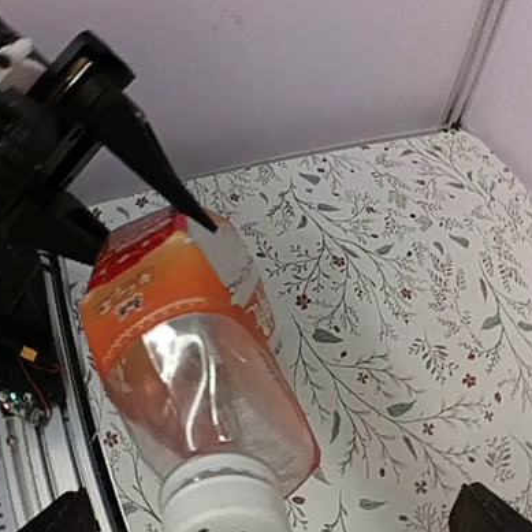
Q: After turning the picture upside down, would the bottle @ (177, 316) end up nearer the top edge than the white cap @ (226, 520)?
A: no
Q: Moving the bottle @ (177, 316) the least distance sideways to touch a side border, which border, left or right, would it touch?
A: left
